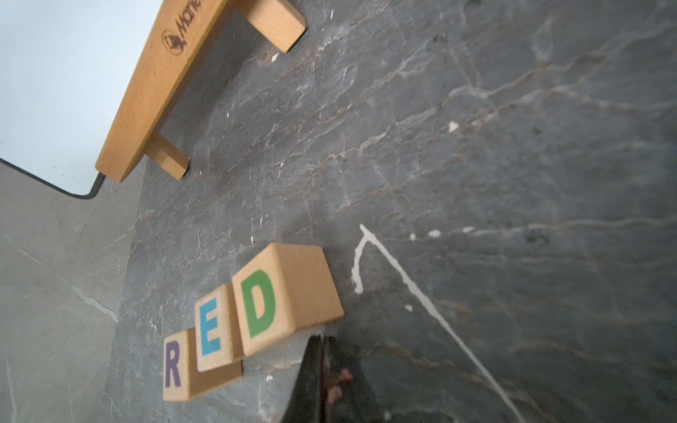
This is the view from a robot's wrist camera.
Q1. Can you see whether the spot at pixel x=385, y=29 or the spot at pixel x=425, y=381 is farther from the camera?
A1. spot at pixel x=385, y=29

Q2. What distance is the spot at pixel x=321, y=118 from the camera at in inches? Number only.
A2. 5

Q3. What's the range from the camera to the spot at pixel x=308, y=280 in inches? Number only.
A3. 4

